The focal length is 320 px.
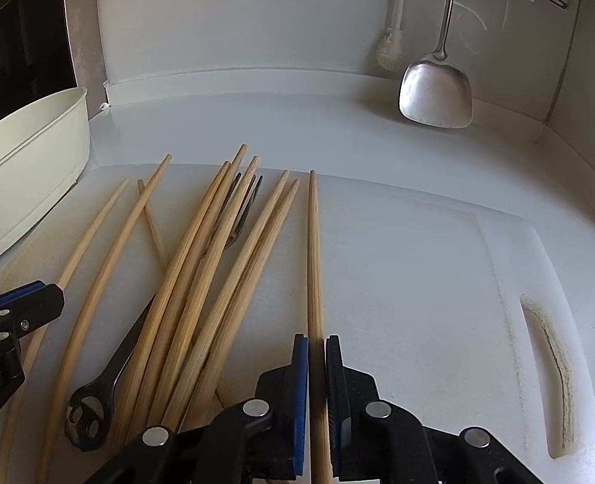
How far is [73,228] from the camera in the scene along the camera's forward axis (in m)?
0.191

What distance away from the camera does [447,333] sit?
0.135 metres

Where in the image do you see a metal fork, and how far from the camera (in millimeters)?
[117, 367], 115 millimeters

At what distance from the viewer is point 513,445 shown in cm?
9.1

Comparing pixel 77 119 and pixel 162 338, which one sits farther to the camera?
pixel 77 119

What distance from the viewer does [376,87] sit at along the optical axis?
0.403 m

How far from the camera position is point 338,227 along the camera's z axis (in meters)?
0.189

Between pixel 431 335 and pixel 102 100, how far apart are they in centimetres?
59.3

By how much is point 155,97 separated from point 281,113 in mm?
249

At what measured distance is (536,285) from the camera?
0.159 m

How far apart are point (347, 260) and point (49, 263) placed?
194 mm

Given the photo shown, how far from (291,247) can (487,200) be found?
7.30 inches

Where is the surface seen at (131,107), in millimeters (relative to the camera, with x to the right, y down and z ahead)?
(-270, -225, 434)

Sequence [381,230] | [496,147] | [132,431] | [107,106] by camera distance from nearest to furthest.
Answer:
[132,431], [381,230], [496,147], [107,106]

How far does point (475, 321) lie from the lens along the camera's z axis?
0.139m

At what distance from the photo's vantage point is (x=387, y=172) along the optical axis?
0.851ft

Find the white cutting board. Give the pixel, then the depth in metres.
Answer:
[416, 283], 0.158 metres

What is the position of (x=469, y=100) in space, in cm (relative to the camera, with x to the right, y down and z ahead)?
(20.8, -18.1, 32.3)

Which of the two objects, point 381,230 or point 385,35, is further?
point 385,35
